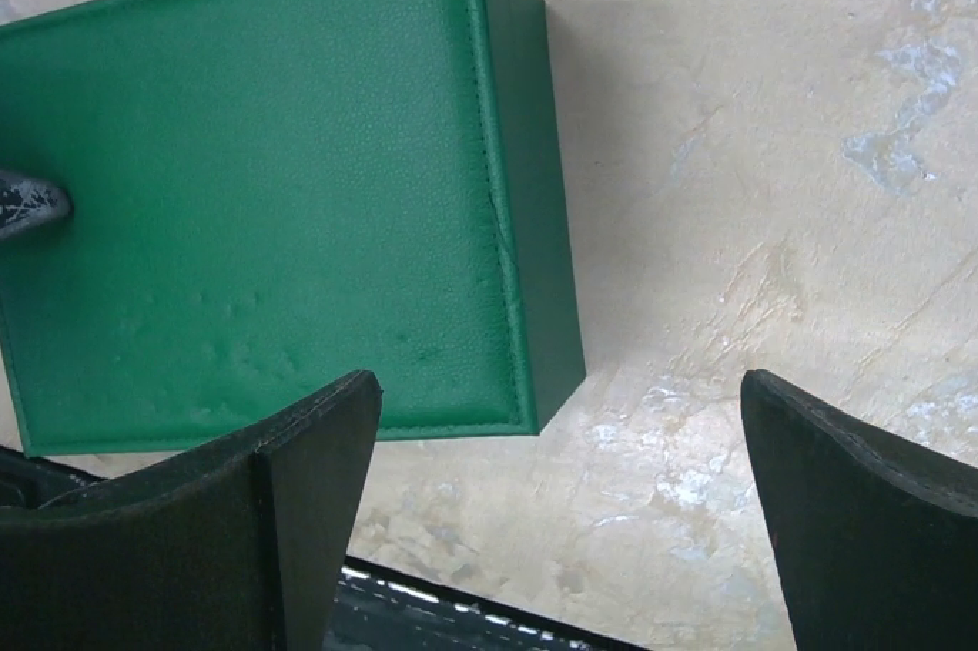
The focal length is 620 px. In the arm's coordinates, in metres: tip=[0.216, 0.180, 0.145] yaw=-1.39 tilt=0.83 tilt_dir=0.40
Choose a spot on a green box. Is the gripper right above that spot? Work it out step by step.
Green box: pixel (287, 123)
Where the gripper would land: (631, 325)
Offset right in the picture ≈ -0.104 m
Offset up in the picture ≈ 0.077 m
Picture right, in the arm's axes = (cos(yaw), sin(yaw)) = (cos(-1.39), sin(-1.39)) = (0.180, -0.984)
Picture up, in the arm's axes = (-sin(yaw), cos(yaw)) = (0.984, 0.180)
Move = offset right × picture right + offset up × picture up = -0.104 × (0.180, -0.984) + 0.077 × (0.984, 0.180) = (0.057, 0.116) m
Target = tip + move = (0.216, 0.180) + (0.057, 0.116) = (0.273, 0.296) m
Distance to move = √(0.057² + 0.116²) = 0.129 m
Lined up (within 0.02 m)? 0.129 ≥ 0.02, so no
